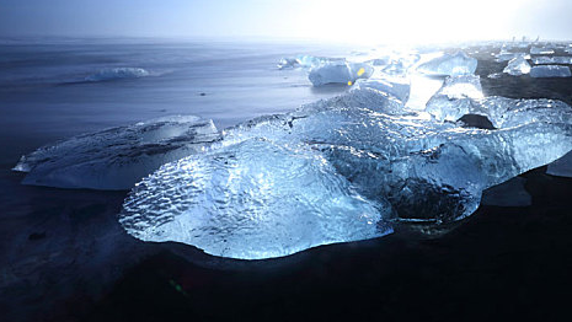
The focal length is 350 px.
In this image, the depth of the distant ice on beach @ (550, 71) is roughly 4.02 meters.
